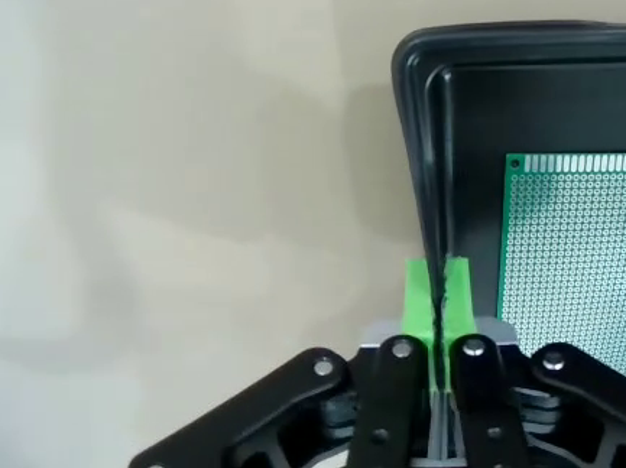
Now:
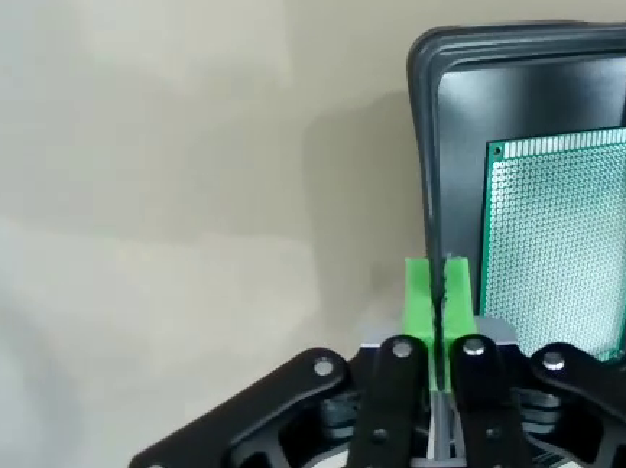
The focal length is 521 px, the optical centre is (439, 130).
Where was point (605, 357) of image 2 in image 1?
hidden
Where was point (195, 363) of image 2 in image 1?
[167, 307]
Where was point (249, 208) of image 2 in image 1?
[217, 151]
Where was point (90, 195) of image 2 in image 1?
[78, 124]
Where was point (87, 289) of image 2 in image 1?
[73, 217]
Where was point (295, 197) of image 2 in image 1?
[263, 144]
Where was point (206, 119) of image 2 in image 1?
[179, 55]
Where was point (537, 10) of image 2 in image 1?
out of view
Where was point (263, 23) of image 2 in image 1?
out of view
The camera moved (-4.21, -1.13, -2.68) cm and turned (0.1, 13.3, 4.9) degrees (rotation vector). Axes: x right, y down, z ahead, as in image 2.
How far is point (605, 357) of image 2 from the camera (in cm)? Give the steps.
Match in image 1: hidden, so can't triangulate
Depth ≈ 21.4 cm
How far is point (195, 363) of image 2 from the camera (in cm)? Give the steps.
Match in image 1: (167, 307)
Lens distortion: too large to triangulate
Depth ≈ 17.3 cm
